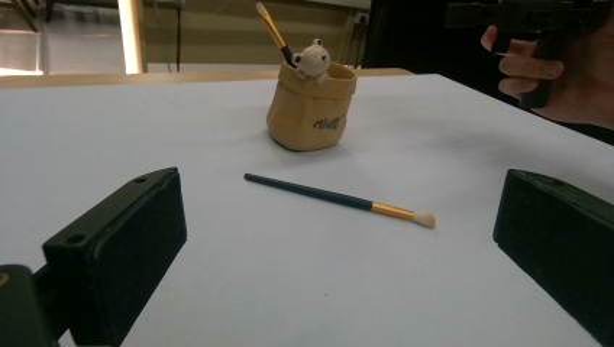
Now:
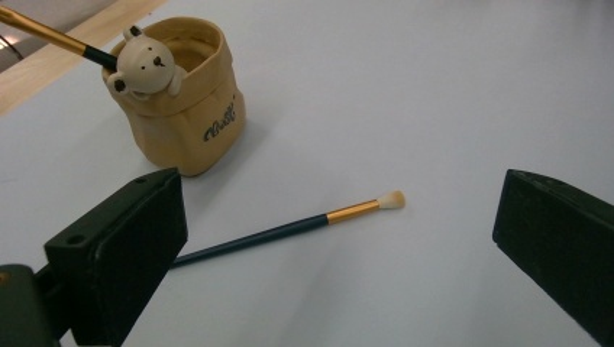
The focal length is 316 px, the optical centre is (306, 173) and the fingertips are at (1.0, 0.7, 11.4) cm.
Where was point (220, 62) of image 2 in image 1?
[349, 86]
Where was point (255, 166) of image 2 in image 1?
[333, 164]
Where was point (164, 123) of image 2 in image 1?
[299, 99]
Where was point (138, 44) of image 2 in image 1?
[318, 47]
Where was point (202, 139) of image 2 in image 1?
[312, 124]
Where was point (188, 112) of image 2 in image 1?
[317, 100]
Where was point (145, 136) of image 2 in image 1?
[281, 106]
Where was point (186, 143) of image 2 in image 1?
[303, 119]
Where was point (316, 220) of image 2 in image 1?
[363, 202]
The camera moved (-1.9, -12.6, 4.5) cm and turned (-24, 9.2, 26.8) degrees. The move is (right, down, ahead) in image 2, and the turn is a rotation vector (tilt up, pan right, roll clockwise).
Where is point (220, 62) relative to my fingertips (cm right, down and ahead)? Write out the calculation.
Same point in image 1: (349, 86)
Lens distortion: small
Without the rotation = (349, 86) rotated by (24, -9.2, -26.8) degrees = (212, -82)
Disparity in y = -82 − 62 = -144 px
Pixels from centre = -82 − 173 = -255 px
Depth = (focal length × move down − pixels from centre × move ahead) / disparity = (316 × (-12.6) − (-255) × 4.5) / (-144) = (-3981.6 − (-1147.5)) / (-144) = -2834.1 / (-144) = 19.7 cm
Right of the camera = (x − centre x) × depth / focal length = (220 − 306) × 19.7 / 316 = -5.4 cm
Down from the camera = (y − centre y) × depth / focal length = (62 − 173) × 19.7 / 316 = -6.9 cm
From the fingertips = (right, down, depth) − fingertips = (-5.4, -6.9, 19.7) − (1.0, 0.7, 11.4) = (-6.4, -7.6, 8.3) cm
Would the fingertips close on that exact spot? no
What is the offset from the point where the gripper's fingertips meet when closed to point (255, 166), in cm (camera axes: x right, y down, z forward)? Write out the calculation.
Same point in image 1: (333, 164)
Lens distortion: small
Without the rotation = (333, 164) rotated by (24, -9.2, -26.8) degrees = (242, 26)
Disparity in y = 26 − 166 = -140 px
Pixels from centre = 26 − 173 = -147 px
Depth = (focal length × move down − pixels from centre × move ahead) / disparity = (316 × (-12.6) − (-147) × 4.5) / (-140) = (-3981.6 − (-661.5)) / (-140) = -3320.1 / (-140) = 23.7 cm
Right of the camera = (x − centre x) × depth / focal length = (255 − 306) × 23.7 / 316 = -3.8 cm
Down from the camera = (y − centre y) × depth / focal length = (166 − 173) × 23.7 / 316 = -0.5 cm
From the fingertips = (right, down, depth) − fingertips = (-3.8, -0.5, 23.7) − (1.0, 0.7, 11.4) = (-4.8, -1.2, 12.3) cm
Would the fingertips close on that exact spot? no
